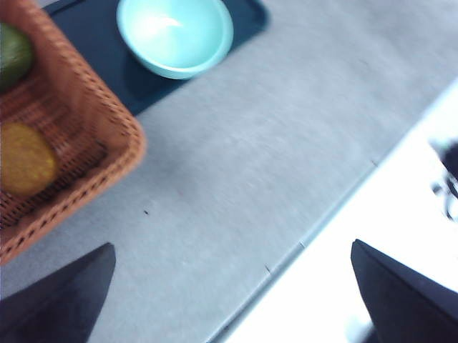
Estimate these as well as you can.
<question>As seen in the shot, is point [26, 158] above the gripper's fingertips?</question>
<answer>yes</answer>
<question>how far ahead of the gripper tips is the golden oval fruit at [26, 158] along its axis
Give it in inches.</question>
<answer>6.9</answer>
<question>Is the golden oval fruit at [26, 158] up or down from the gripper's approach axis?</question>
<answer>down</answer>
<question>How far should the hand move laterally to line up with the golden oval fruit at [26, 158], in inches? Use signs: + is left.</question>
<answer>7.4</answer>
